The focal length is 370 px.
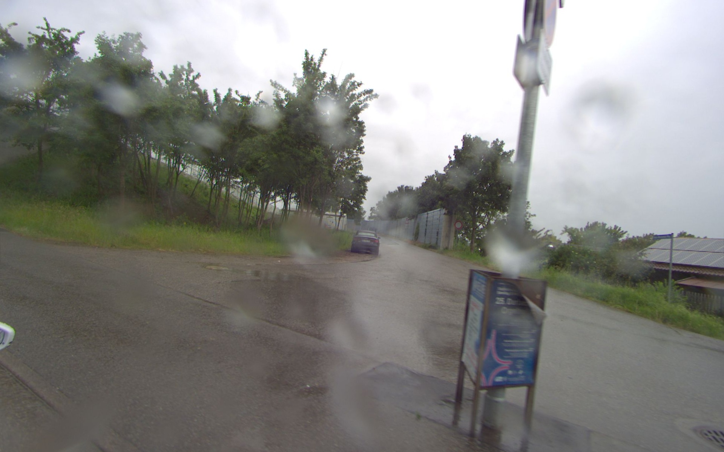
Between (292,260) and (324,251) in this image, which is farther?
(324,251)

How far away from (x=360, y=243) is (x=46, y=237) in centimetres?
1473

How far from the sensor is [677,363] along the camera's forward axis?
6.37 meters

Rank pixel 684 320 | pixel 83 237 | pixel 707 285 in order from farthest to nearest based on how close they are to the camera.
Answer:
pixel 707 285
pixel 83 237
pixel 684 320

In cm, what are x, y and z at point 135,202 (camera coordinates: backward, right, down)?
(-3003, -1844, -259)

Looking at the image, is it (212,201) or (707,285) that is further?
(212,201)

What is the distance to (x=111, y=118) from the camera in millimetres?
19003

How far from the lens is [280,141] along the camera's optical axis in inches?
701

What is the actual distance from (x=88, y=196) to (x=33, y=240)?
19468mm

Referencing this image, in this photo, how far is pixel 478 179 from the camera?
102 feet

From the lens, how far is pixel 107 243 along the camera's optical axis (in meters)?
12.1

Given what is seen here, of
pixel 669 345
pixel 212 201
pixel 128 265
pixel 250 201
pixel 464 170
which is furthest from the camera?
pixel 212 201

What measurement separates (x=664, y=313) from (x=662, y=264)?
14.6 metres

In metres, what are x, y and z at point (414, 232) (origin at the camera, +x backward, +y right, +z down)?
(-57.08, 7.85, -0.58)

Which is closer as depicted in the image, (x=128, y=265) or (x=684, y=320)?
(x=128, y=265)

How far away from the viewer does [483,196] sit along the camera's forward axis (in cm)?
3141

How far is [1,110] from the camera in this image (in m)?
23.7

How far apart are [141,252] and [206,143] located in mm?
13782

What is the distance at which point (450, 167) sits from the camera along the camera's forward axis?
3520 centimetres

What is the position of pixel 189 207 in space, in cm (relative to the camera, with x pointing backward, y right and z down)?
(-3721, -1747, -272)

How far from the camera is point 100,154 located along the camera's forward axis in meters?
21.0

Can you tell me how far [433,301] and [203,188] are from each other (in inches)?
1972

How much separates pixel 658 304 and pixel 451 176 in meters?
21.7
